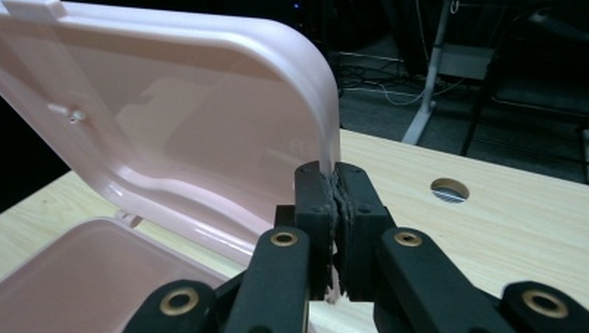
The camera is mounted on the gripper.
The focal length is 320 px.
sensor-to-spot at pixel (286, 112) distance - 14.0cm
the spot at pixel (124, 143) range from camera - 22.7cm
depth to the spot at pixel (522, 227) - 37.8cm
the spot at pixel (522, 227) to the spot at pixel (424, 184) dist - 12.3cm
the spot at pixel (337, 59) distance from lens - 211.5cm
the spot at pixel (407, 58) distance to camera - 200.4cm
